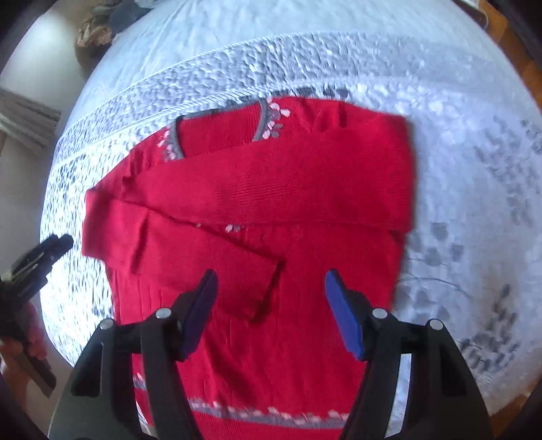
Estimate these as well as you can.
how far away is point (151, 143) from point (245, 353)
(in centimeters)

The distance of point (245, 353) from point (151, 143) is about 35.9 centimeters.

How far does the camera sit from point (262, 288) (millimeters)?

In camera coordinates, point (262, 288) has a depth of 226 millimeters.

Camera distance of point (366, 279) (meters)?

Along the camera's viewing axis, point (366, 279) is 0.201 meters out.

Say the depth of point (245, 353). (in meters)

The camera sees point (245, 353) at a depth of 0.213 meters.

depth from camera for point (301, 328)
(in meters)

Relative to the camera, point (301, 328) sits at a depth of 0.207 meters.

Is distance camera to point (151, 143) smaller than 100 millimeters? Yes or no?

no

